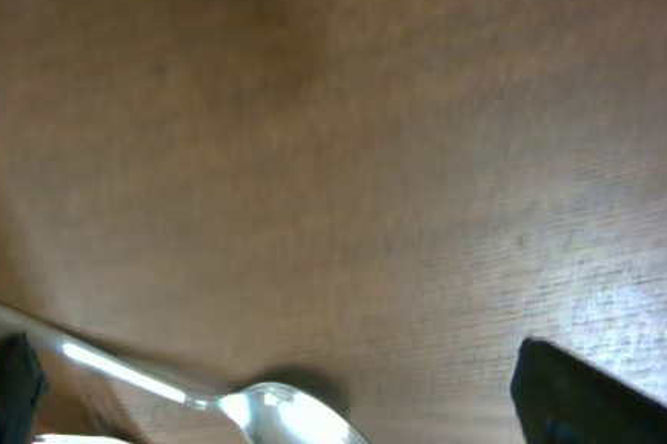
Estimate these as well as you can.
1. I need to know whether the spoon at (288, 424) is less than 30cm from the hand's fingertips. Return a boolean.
true
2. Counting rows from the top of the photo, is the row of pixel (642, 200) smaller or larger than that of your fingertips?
smaller
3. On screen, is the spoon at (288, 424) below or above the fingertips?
below
